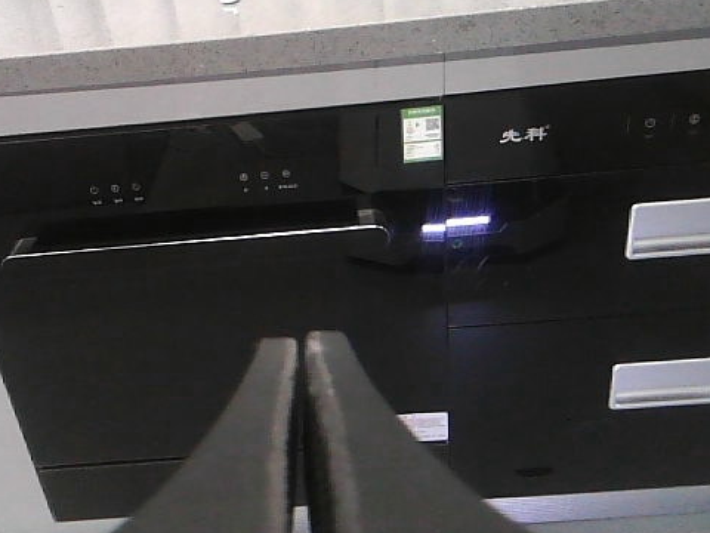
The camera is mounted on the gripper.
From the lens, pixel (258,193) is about 0.840 meters away.
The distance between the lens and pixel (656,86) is 0.798 meters.
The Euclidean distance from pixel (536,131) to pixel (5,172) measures 0.596 meters.
